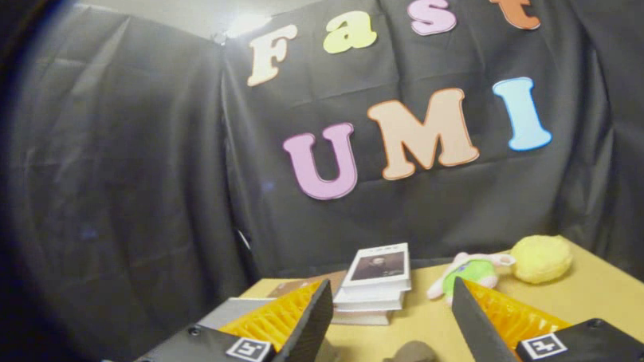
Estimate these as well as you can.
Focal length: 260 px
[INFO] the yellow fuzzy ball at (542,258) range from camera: 407 mm.
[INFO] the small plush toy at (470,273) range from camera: 468 mm.
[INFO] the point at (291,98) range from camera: 1091 mm.
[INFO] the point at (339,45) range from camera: 988 mm.
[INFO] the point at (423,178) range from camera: 889 mm.
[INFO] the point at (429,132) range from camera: 862 mm.
